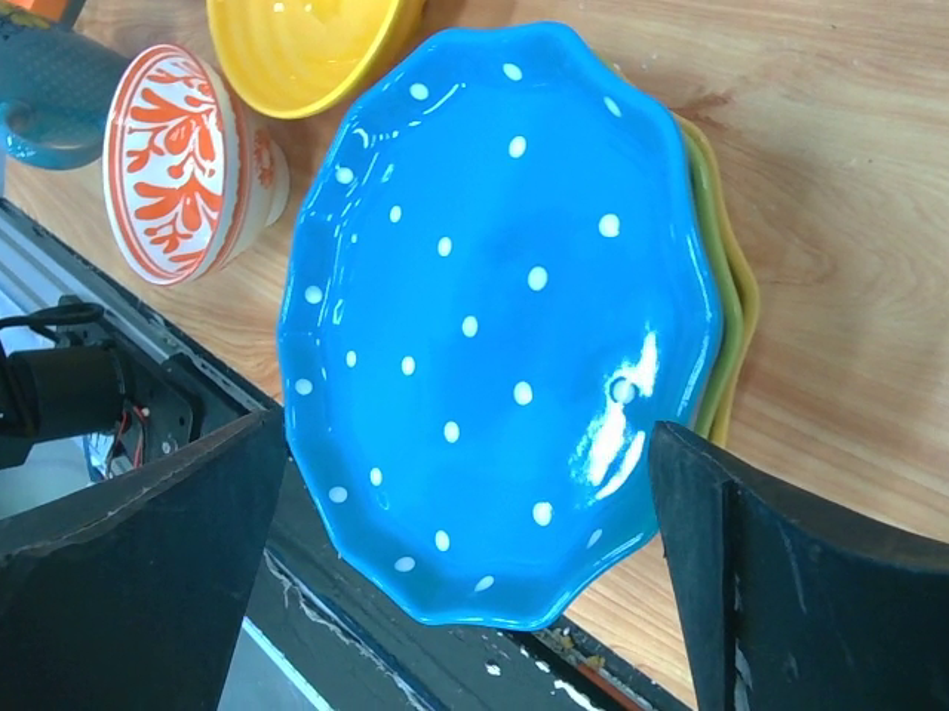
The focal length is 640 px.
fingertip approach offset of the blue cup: 25.1 cm
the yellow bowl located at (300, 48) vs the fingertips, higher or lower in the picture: higher
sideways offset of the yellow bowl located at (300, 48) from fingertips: left 8.0 cm
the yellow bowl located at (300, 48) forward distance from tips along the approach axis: 20.7 cm
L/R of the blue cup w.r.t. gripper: left
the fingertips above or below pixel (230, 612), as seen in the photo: above
